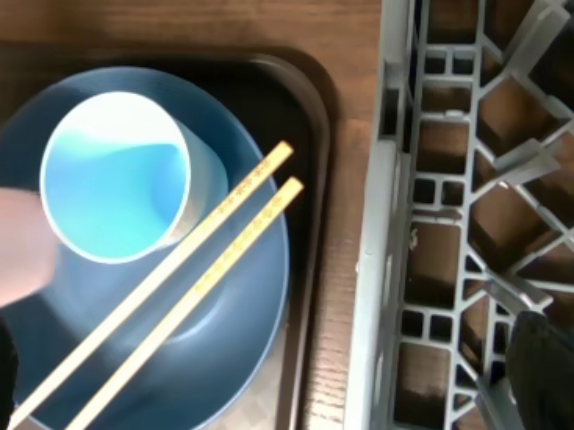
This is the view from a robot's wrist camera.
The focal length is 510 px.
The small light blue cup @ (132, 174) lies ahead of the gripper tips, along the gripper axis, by 7.5 inches.
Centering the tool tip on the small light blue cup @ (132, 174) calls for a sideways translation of 2.7 inches left.
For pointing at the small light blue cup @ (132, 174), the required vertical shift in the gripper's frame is down.
